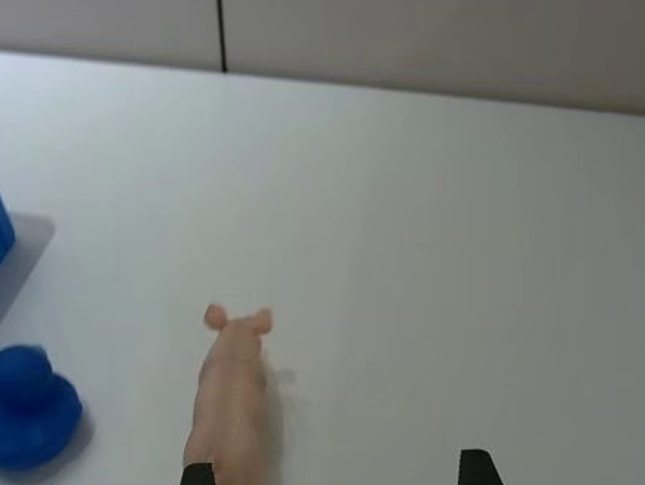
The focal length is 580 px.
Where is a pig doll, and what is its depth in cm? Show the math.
Location: (234, 414)
Endpoints: (193, 410), (264, 415)
Span in the image = √((264 − 193)² + (415 − 410)²) = 71 px
Actual span ≈ 2.9 cm
Distance = focal length × actual span ÷ span in the image = 580 × 2.9 ÷ 71 = 23.7 cm
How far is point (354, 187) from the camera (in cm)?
41.3
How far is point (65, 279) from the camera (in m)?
0.337
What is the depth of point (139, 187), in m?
0.399
